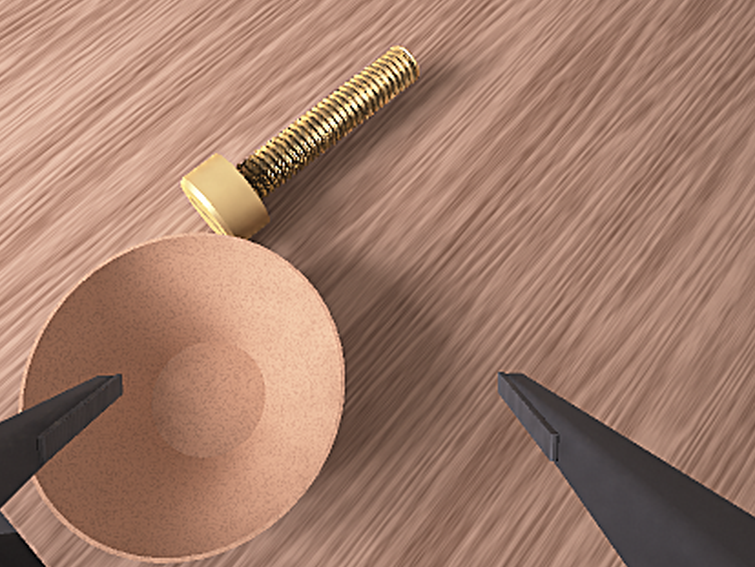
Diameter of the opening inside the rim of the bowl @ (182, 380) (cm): 10.9 cm
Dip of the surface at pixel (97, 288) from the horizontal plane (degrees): 61°
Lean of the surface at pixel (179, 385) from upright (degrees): 90°
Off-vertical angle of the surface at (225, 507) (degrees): 38°
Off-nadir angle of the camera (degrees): 20°
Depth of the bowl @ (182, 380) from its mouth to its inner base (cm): 4.0 cm
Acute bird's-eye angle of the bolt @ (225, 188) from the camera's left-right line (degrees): 44°
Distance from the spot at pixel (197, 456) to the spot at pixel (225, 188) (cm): 10.8 cm
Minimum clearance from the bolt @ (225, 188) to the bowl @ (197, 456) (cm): 1.4 cm
